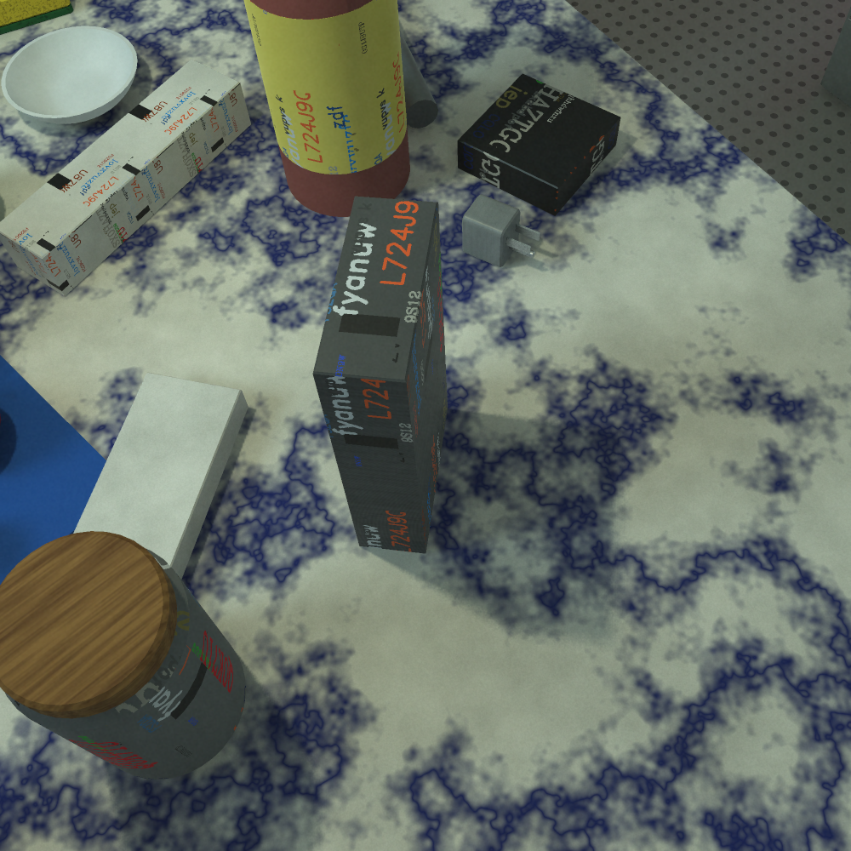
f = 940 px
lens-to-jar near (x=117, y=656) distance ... 36 cm
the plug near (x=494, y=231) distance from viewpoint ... 59 cm
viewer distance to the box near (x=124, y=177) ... 62 cm
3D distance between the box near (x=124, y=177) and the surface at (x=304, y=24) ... 18 cm
